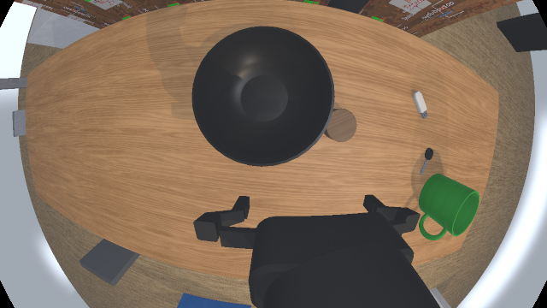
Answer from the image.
**How far off is the mug at pixel (446,205) from whoever took this picture? Use a full sentence.**
The depth at the mug at pixel (446,205) is 20.7 cm.

**How far is the cylinder at pixel (341,125) located from the plug at pixel (420,103)? Use a full sentence.**
The distance from the cylinder at pixel (341,125) to the plug at pixel (420,103) is 16.2 cm.

**Please tell me the depth of the key at pixel (427,157) as seen from the camera. Use a full sentence.**
The key at pixel (427,157) sits 26.2 cm from the camera.

**What distance separates the point at (167,1) from the camera? Use a full sentence.**
The camera's distance to the point at (167,1) comes out to 49.7 cm.

**Find the distance between the plug at pixel (420,103) and the camera. Use a full sentence.**
From the viewpoint of this photo, the plug at pixel (420,103) is 23.4 cm away.

**Any idea how far the bowl at pixel (263,96) is from the mug at pixel (446,205)? Use a full sentence.**
The distance from the bowl at pixel (263,96) to the mug at pixel (446,205) is 34.2 cm.

